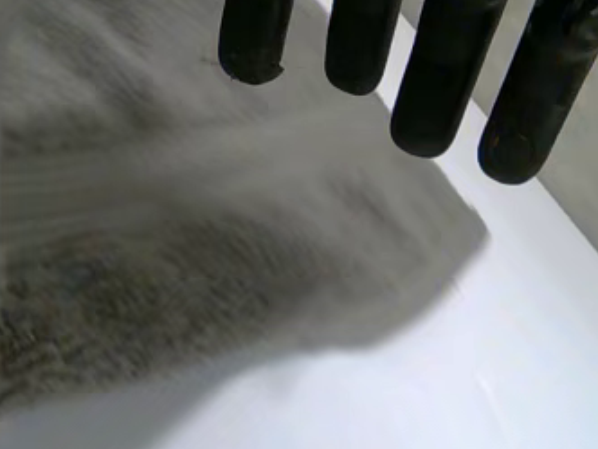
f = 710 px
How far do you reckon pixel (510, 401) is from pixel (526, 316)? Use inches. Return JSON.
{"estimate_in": 3.6}
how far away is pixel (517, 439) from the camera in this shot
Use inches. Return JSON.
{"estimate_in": 11.7}
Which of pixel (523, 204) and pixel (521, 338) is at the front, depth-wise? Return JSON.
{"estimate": "pixel (521, 338)"}
